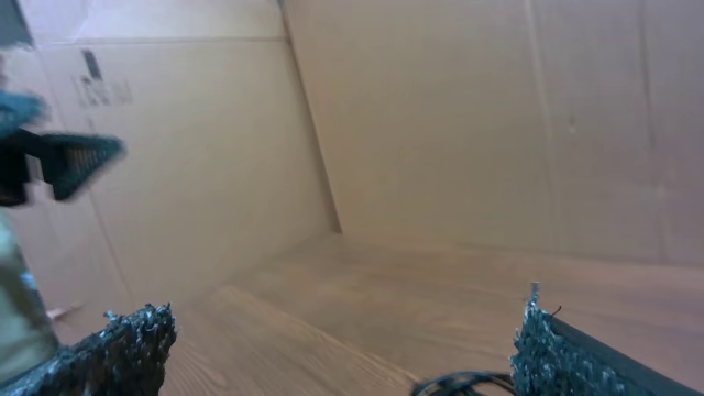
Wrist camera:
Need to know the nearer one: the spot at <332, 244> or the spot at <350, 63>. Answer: spot at <350, 63>
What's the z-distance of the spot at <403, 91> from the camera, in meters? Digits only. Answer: 0.804
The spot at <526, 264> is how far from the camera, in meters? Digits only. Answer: 0.649
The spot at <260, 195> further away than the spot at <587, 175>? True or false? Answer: true
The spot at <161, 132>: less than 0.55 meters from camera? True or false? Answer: false
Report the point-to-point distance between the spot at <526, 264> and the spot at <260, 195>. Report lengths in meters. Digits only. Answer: 0.743
